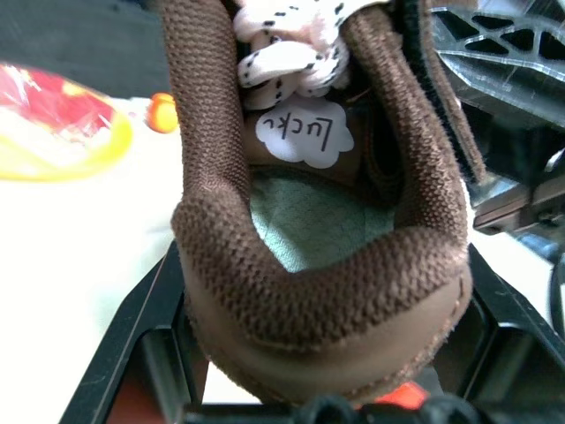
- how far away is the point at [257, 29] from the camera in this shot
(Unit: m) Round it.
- 0.06 meters.
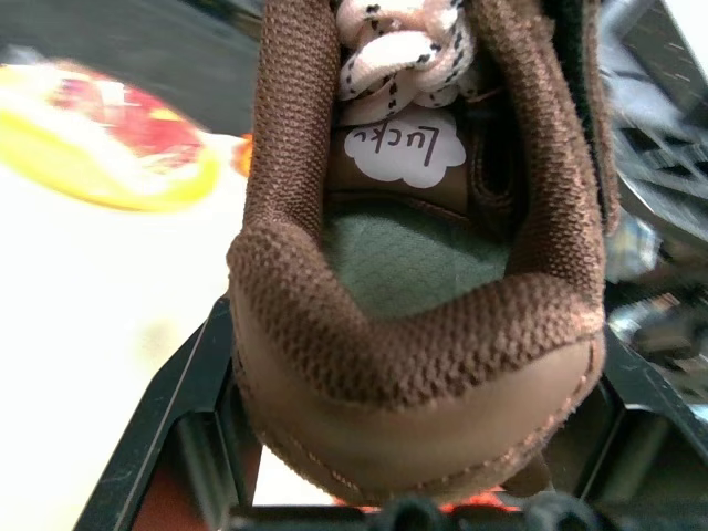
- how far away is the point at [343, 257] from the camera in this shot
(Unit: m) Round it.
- 0.08 meters.
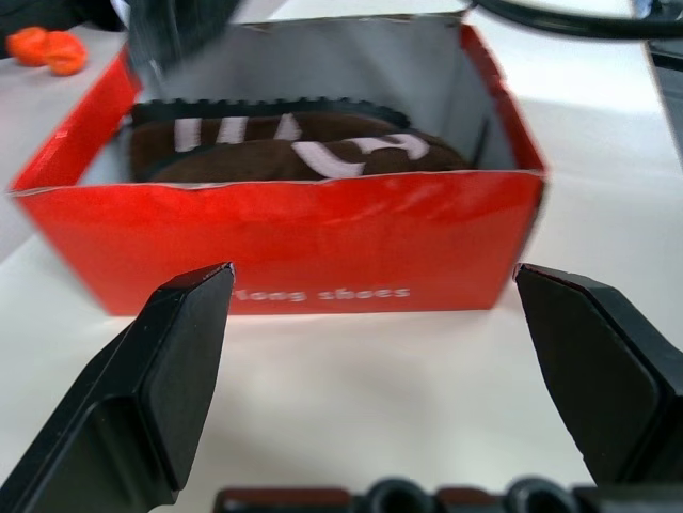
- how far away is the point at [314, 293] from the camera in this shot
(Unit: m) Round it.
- 0.17 meters.
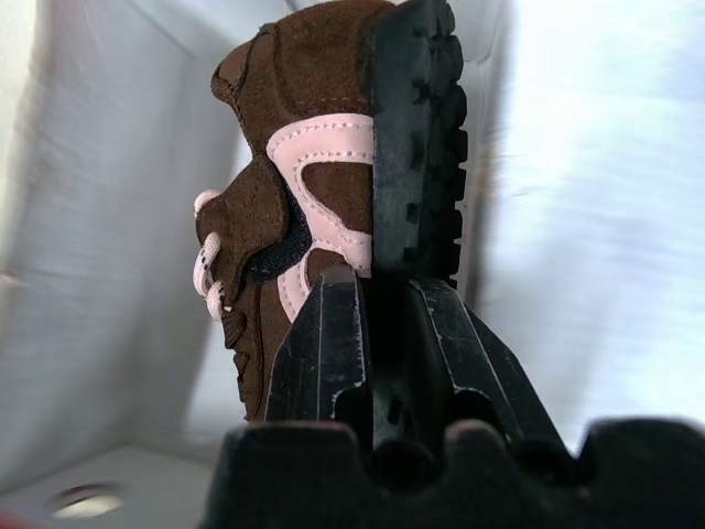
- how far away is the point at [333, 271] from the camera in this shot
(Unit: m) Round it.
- 0.10 meters.
